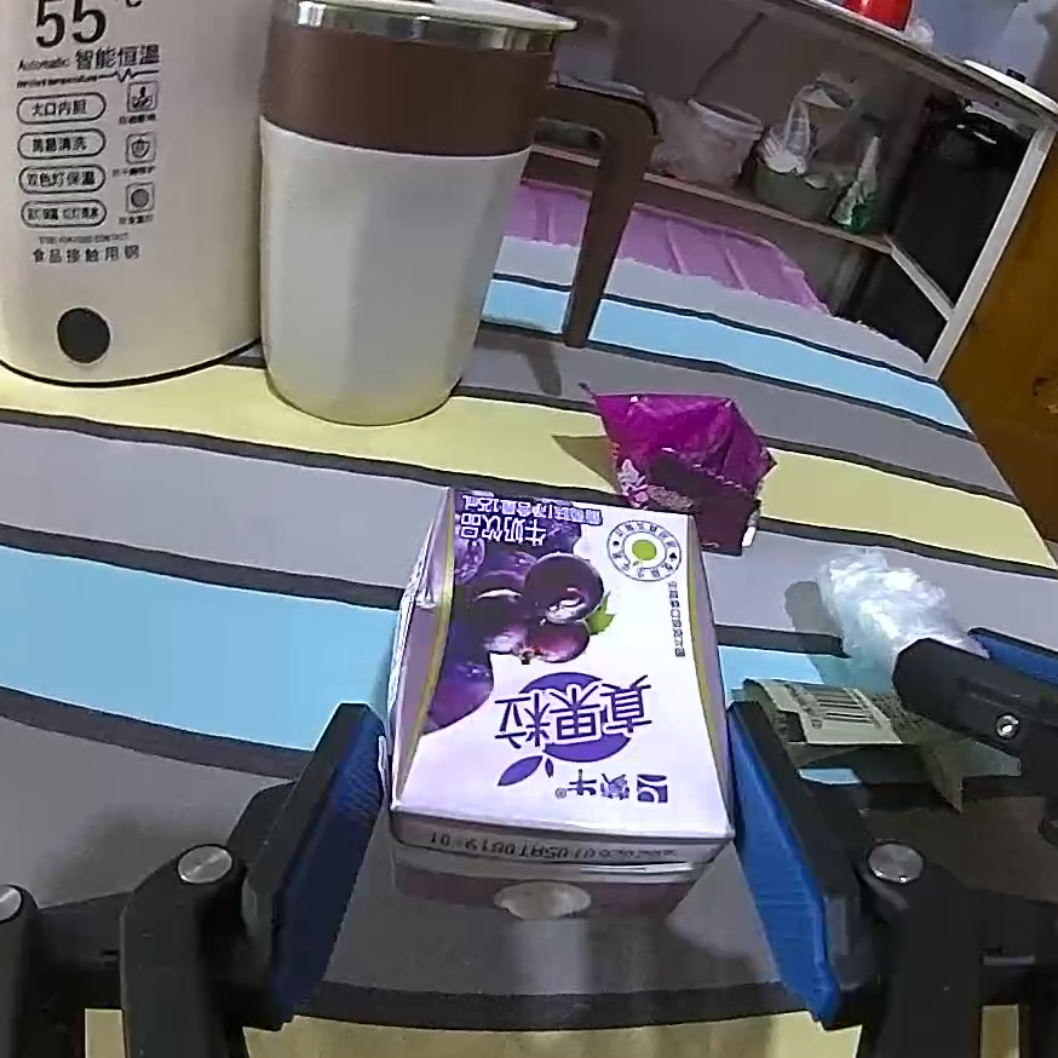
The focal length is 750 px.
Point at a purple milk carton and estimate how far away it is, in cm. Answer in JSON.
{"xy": [558, 762], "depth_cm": 10.2}
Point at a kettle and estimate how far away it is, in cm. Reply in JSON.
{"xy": [134, 258], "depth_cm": 20.1}
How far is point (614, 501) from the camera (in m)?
0.240
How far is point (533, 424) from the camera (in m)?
0.262
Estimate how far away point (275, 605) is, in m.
0.179
